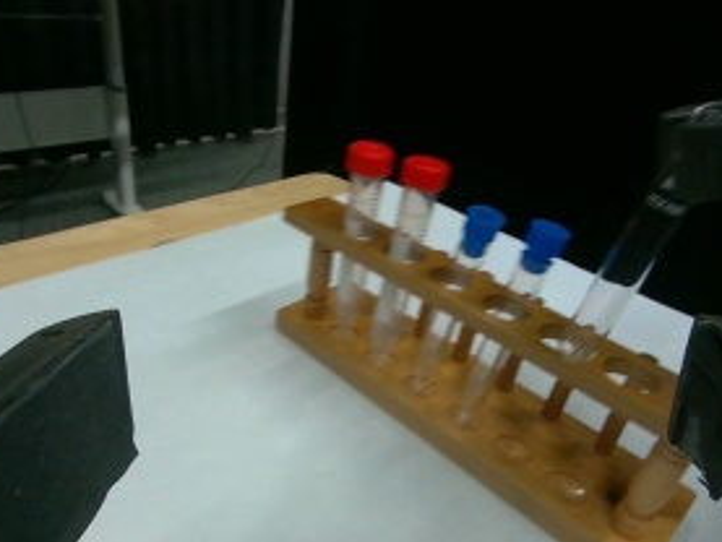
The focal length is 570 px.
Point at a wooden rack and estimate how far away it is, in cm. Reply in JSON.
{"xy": [606, 499], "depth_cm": 26.4}
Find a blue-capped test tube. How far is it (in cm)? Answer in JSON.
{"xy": [486, 220], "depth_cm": 25.0}
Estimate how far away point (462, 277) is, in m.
0.271
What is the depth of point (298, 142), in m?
1.504
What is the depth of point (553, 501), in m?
0.258
